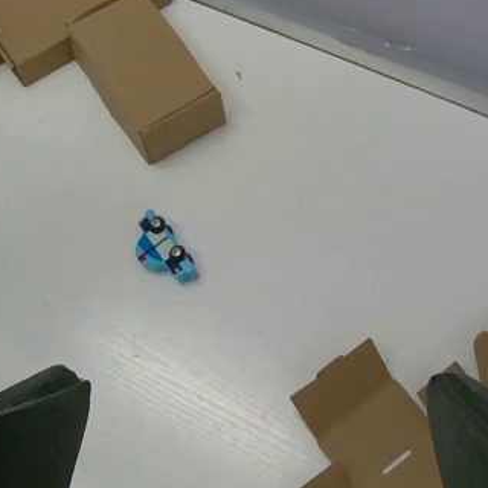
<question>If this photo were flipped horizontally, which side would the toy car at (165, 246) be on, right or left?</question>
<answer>right</answer>
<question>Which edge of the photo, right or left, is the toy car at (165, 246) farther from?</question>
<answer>right</answer>
